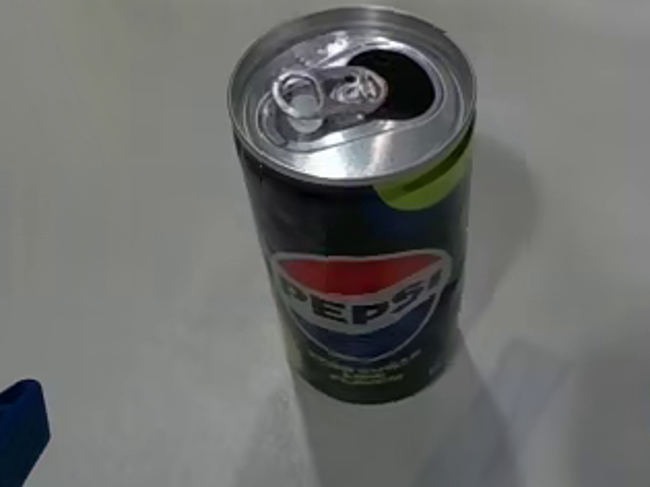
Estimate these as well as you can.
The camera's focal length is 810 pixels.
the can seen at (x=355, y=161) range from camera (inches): 6.3
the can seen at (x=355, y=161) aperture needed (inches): 1.9
